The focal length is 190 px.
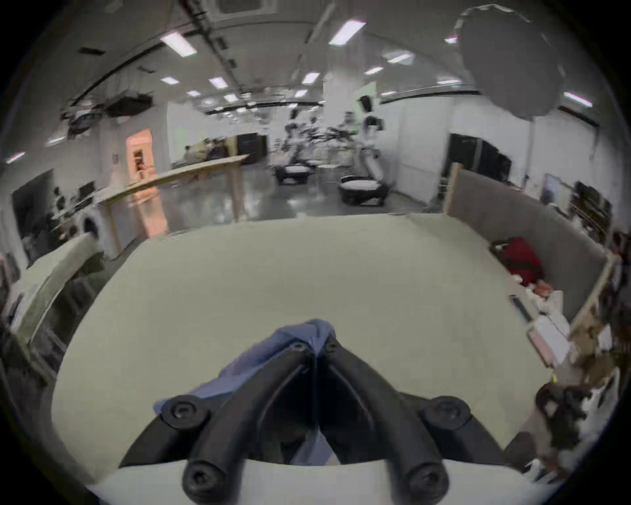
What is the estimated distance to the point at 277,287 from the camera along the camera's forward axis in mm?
532

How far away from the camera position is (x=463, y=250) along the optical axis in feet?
2.33

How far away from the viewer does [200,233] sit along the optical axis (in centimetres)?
84.2

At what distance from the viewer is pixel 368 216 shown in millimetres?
1018

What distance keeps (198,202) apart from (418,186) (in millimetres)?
3979

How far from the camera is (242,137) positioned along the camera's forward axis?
586.0cm

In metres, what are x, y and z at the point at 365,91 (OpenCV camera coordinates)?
(0.939, -3.070, 2.599)

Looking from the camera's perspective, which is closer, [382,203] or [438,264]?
[438,264]

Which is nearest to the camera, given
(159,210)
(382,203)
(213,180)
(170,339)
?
(170,339)

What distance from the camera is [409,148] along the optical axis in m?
2.57

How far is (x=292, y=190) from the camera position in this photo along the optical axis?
10.771ft

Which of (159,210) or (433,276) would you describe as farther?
(159,210)

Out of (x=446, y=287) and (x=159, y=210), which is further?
(x=159, y=210)

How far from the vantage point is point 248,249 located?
713mm

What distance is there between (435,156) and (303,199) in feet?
7.02

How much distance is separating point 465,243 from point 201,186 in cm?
558.8

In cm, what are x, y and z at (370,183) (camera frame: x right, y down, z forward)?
(73.3, -93.6, 232.9)

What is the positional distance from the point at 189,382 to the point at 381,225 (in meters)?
0.97

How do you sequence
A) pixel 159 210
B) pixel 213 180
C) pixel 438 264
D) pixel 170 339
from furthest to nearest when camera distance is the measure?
1. pixel 213 180
2. pixel 159 210
3. pixel 438 264
4. pixel 170 339

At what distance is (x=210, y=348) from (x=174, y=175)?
5.279ft

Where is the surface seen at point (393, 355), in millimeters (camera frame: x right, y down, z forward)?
(169, 222, 345)

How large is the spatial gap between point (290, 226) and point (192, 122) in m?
7.28

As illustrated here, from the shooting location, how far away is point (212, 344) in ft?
1.18
